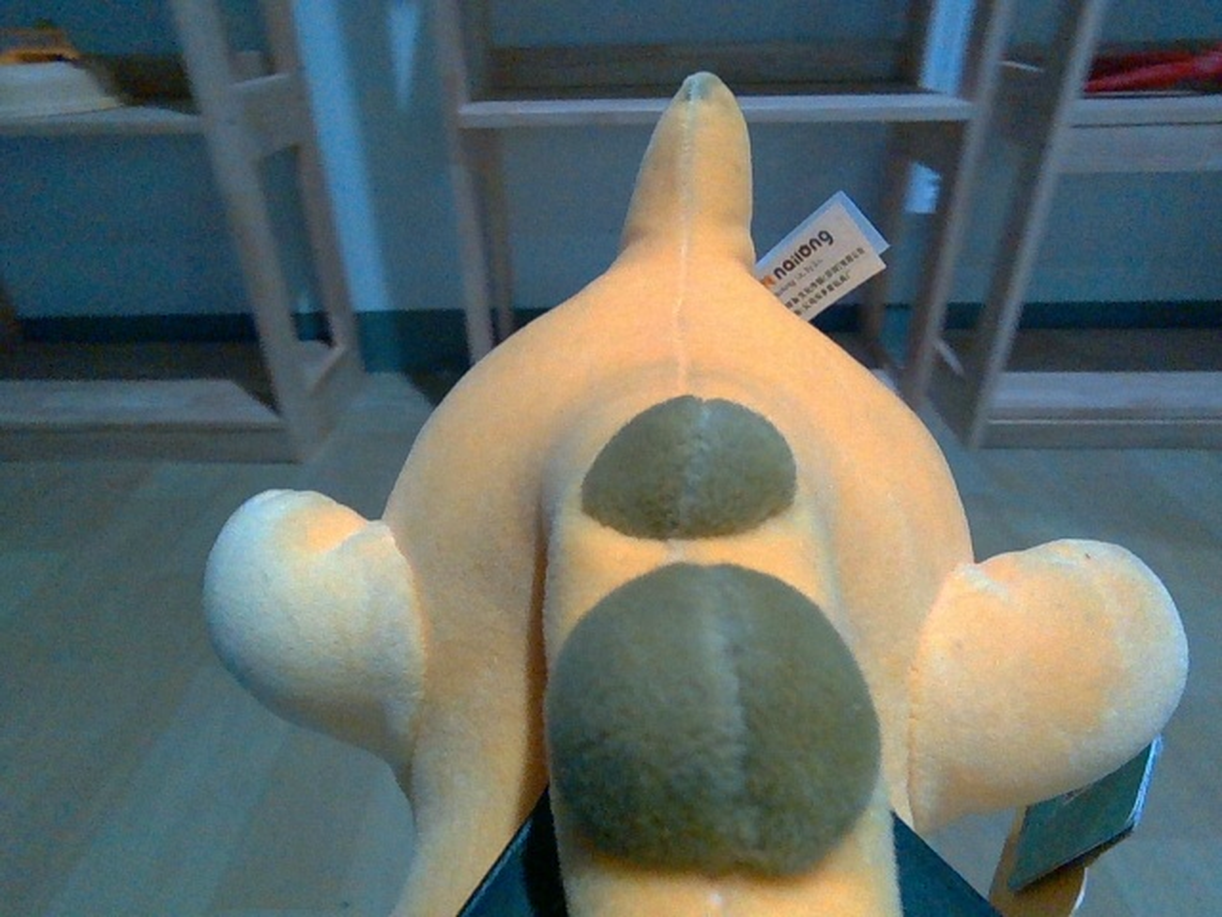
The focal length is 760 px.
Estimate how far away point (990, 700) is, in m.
0.116
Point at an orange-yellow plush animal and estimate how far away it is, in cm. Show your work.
Pixel: (688, 325)
Opposite edges: (414, 853), (912, 415)
Size in the image = √((912 - 414)² + (853 - 415)²) = 663 px
Actual size ≈ 10.7 cm
Distance = focal length × actual size / size in the image = 760 × 10.7 / 663 = 12.3 cm
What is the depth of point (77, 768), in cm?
72.8
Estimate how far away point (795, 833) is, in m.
0.057
